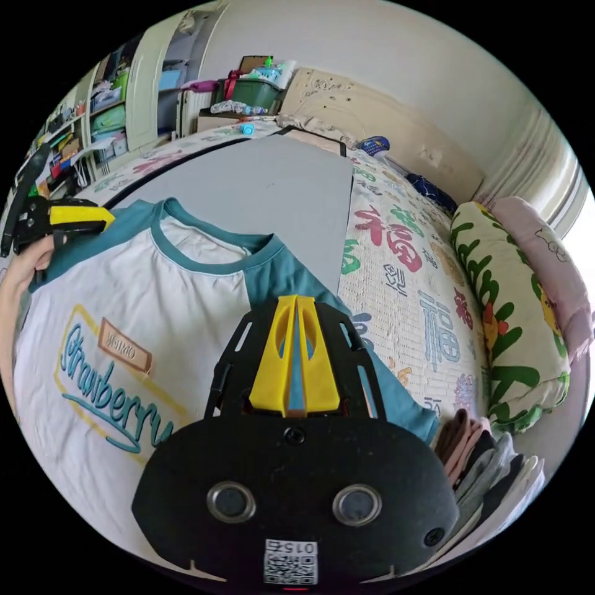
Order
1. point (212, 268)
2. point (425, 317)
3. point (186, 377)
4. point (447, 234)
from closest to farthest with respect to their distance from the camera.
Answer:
point (186, 377) < point (212, 268) < point (425, 317) < point (447, 234)

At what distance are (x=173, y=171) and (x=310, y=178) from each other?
18.12 inches

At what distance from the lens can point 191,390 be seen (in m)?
0.17

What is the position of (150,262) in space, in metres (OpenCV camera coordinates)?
(-0.236, -0.061, 0.217)

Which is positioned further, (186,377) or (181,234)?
(181,234)

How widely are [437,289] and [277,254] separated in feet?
1.68

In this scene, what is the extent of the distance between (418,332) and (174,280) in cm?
47.8

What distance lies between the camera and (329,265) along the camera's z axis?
0.33m

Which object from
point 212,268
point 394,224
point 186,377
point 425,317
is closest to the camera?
point 186,377

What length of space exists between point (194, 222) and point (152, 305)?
17.6cm

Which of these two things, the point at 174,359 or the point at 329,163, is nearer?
the point at 174,359

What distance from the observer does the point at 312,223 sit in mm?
385

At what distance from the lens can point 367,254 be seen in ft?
1.31

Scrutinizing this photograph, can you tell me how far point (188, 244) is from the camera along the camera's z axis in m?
0.25

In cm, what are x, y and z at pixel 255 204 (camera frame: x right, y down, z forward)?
(-10.0, -22.5, 36.4)

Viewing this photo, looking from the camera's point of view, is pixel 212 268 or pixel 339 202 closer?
pixel 212 268

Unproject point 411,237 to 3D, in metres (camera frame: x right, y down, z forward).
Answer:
(0.438, -0.242, 0.561)

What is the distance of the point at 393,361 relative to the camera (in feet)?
0.92

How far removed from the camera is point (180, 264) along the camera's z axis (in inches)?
9.13

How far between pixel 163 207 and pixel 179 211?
1.55 inches

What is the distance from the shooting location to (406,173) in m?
1.49

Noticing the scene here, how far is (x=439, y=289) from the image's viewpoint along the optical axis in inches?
18.02

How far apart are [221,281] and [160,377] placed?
15.6cm
